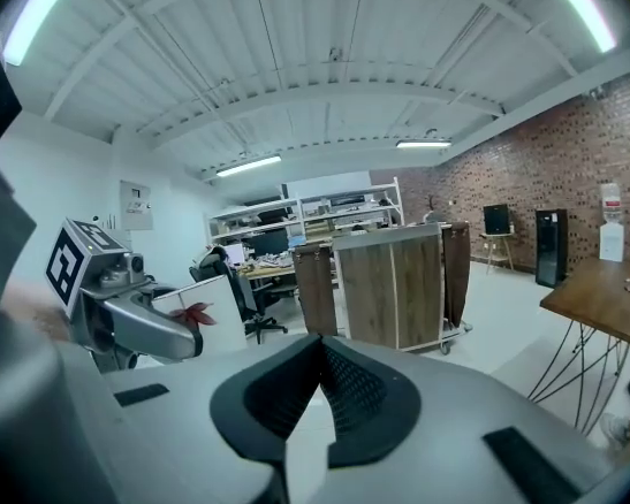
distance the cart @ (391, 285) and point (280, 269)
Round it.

64 inches

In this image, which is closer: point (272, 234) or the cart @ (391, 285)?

the cart @ (391, 285)

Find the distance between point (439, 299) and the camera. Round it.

42 inches

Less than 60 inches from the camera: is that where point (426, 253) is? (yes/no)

yes

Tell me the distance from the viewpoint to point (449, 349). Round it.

44 inches

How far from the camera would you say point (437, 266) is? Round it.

41 inches

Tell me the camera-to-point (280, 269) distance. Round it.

93 inches

